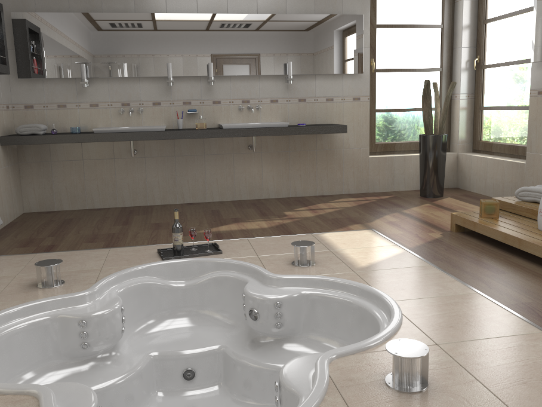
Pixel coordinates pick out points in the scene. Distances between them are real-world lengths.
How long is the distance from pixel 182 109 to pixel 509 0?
3.47 metres

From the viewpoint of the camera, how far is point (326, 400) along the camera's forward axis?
1777 millimetres

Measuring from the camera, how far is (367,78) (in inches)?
225

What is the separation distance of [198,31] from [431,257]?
10.7 feet

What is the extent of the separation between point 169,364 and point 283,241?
1.26 meters

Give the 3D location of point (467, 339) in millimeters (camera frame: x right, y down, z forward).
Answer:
(818, 566, 2199)

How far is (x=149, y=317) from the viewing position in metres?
3.31

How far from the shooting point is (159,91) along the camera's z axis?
5.34 meters

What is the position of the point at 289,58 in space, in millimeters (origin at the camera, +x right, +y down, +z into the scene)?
(194, -1494, 5443)

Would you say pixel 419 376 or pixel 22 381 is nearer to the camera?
pixel 419 376

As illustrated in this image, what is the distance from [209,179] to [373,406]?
4079 millimetres

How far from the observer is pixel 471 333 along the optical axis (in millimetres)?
2256

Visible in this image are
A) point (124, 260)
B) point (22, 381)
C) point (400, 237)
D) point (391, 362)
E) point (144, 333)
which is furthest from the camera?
point (400, 237)

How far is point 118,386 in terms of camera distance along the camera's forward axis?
2.76 meters

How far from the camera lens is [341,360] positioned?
2.05 m

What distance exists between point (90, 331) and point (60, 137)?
8.45 feet

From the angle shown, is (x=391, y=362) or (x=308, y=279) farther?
(x=308, y=279)

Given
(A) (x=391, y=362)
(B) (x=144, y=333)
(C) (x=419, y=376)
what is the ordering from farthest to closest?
(B) (x=144, y=333)
(A) (x=391, y=362)
(C) (x=419, y=376)

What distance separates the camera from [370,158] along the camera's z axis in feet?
19.3

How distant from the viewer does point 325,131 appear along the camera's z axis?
5.22 m

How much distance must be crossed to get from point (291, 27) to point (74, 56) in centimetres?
215

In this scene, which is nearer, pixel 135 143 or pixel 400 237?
pixel 400 237

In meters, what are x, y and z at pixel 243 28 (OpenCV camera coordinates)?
(-0.28, -1.75, 5.31)
